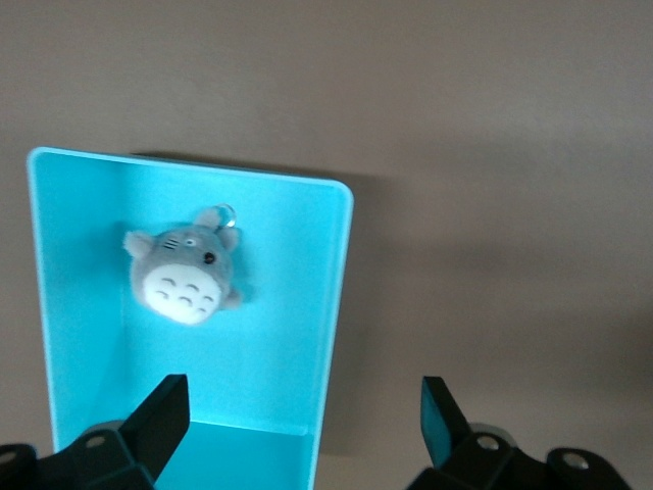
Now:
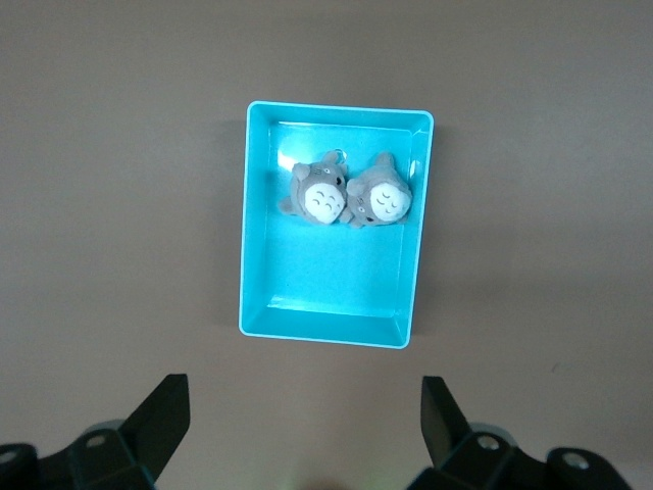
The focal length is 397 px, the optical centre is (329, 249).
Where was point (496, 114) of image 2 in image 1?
[470, 165]
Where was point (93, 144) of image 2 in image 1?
out of view
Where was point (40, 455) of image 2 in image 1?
on the gripper
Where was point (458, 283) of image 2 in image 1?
[398, 397]
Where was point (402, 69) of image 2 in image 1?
[324, 84]
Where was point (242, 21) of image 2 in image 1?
out of view
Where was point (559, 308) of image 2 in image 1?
[536, 435]
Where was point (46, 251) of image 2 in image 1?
out of view
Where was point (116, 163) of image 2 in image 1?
out of view
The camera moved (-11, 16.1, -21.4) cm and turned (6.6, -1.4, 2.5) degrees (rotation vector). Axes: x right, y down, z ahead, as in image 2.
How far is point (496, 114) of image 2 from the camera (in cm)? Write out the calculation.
Same point in image 1: (470, 165)
Lens distortion: small
With the camera's turn undone = (470, 165) rotated by (-6.6, 1.4, -2.5) degrees = (476, 205)
Parallax in y = 205 - 114 = 91 px
Pixels from centre = 205 - 249 = -44 px
Depth = (focal length * move down - pixels from centre * move ahead) / parallax = (397 * 16.1 - (-44) * (-21.4)) / 91 = (6391.7 - 941.6) / 91 = 5450.1 / 91 = 59.9 cm
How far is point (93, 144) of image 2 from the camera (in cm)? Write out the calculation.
Same point in image 1: out of view, so can't triangulate
Depth by eye: about 62.9 cm
